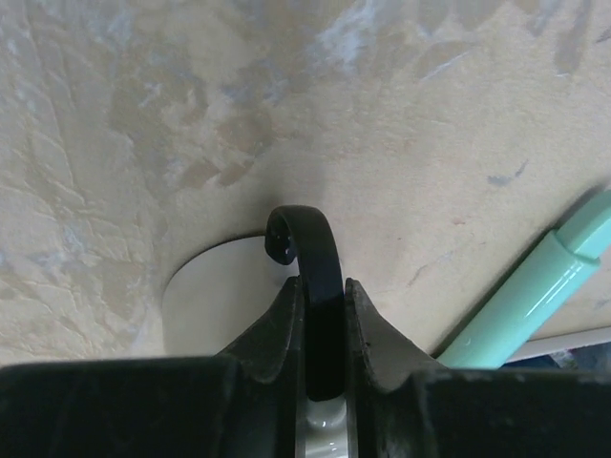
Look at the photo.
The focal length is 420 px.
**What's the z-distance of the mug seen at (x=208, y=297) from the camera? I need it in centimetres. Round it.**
17 cm.

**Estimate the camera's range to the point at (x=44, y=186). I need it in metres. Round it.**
0.14 m.

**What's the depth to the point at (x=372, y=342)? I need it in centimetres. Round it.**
8 cm.

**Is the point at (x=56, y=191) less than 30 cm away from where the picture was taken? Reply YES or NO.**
YES.

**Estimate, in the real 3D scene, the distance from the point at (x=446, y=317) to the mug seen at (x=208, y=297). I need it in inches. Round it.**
7 in.

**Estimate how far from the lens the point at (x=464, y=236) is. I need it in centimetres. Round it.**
22 cm.

